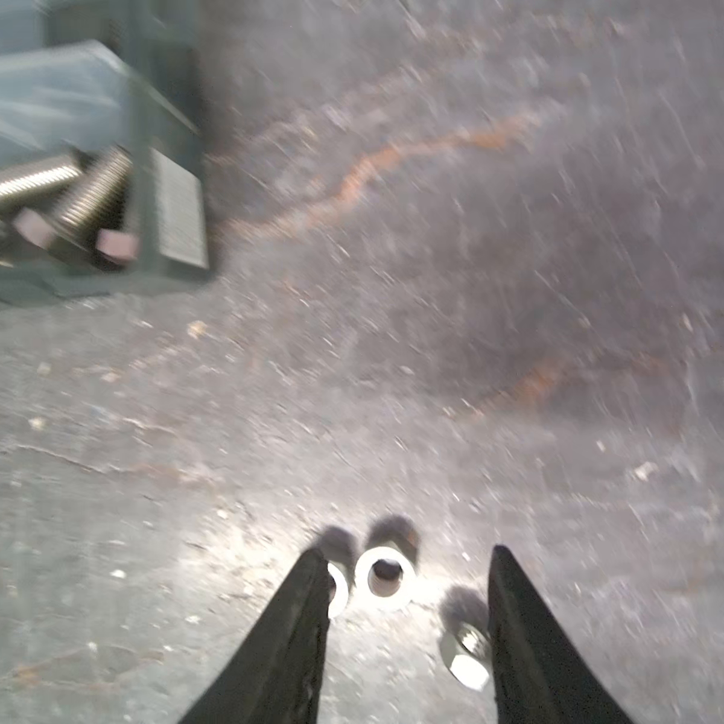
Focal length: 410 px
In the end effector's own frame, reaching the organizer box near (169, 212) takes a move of 8.4 cm to the left, 6.2 cm up and 9.0 cm forward.
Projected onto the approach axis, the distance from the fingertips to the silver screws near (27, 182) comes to 12.1 cm.
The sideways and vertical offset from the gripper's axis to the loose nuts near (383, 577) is 0.9 cm to the left and 7.5 cm down.
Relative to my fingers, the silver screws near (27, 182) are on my left.
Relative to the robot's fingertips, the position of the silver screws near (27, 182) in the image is higher.
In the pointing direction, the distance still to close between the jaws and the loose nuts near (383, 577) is 5.3 cm.
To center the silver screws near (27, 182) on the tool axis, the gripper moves 15.8 cm to the left and 6.9 cm up.
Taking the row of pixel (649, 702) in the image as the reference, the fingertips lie above it.
